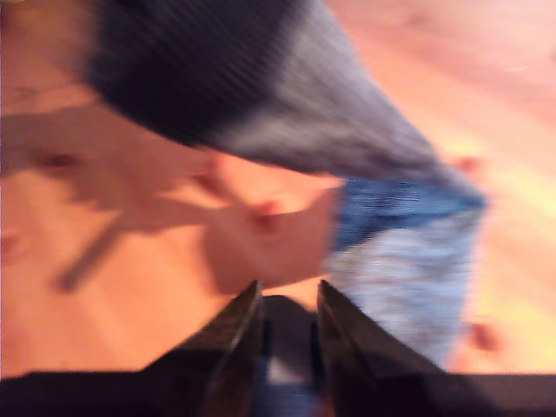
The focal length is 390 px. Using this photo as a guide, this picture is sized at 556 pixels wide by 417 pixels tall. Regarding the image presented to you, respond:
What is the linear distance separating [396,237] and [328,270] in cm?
4.5

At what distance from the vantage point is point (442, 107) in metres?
0.332

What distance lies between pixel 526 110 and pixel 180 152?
0.282m

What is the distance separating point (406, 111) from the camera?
333mm

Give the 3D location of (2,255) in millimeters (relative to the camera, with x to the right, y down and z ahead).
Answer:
(-193, 33, 273)

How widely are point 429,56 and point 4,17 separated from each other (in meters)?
0.556

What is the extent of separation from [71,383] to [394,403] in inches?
1.95

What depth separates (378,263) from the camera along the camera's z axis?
224mm

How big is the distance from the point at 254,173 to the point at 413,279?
14.2 cm

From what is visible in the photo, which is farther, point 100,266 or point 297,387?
point 100,266

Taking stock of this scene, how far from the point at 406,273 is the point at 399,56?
251mm

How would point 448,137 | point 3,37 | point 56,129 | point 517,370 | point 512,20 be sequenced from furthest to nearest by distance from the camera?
point 3,37, point 512,20, point 56,129, point 448,137, point 517,370

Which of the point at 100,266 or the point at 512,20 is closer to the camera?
the point at 100,266

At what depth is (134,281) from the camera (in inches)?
9.90

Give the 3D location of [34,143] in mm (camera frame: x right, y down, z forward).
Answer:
(-219, -57, 349)

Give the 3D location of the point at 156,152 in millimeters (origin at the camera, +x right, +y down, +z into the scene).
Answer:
(-105, -46, 328)

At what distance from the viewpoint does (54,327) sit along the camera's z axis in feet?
0.775

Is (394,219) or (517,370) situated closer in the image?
(517,370)

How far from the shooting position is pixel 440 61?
14.71 inches

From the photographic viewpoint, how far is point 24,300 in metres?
0.249

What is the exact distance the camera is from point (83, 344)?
0.748 ft

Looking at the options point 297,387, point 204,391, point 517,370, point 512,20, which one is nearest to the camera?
point 204,391

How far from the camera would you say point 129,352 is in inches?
8.76
